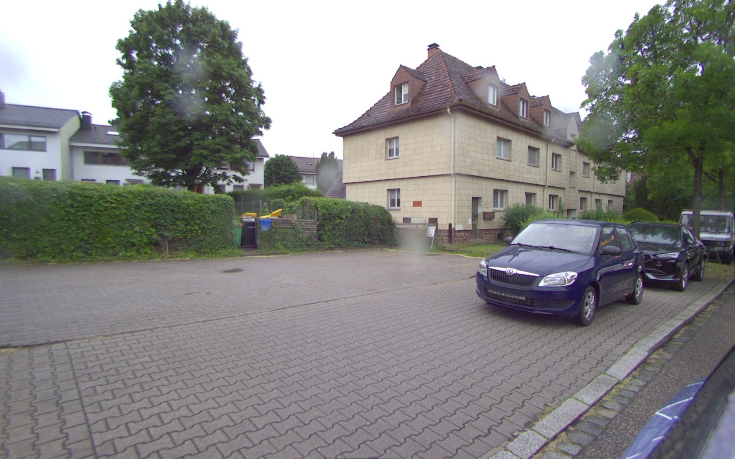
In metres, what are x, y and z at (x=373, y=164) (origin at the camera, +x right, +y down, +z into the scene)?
(0.59, -3.27, 21.28)

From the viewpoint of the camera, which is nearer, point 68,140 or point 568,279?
point 568,279

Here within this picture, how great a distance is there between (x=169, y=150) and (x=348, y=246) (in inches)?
663

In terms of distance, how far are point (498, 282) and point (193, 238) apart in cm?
985

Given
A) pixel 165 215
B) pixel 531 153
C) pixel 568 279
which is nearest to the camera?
pixel 568 279

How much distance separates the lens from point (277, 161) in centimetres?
5256

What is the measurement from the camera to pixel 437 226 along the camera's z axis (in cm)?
1677

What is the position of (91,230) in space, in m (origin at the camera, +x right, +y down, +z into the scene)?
(-7.39, 0.14, 10.37)

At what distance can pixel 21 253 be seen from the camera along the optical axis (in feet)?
30.8

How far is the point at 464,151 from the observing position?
17450mm

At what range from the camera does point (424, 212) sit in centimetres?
1887

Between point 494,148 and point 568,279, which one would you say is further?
point 494,148

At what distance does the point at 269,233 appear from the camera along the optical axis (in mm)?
13897

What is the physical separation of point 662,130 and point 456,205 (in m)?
7.87

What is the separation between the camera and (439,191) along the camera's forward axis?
18196 millimetres

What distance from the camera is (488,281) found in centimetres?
569

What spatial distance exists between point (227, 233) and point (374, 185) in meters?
10.3

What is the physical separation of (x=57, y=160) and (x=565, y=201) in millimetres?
41560

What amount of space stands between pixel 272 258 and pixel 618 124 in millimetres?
12447

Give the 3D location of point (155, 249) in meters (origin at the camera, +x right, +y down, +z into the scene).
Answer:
(-6.25, 0.72, 11.51)

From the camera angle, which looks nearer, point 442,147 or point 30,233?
point 30,233

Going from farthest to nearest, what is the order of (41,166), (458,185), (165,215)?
(41,166), (458,185), (165,215)

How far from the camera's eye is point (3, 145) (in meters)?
31.7
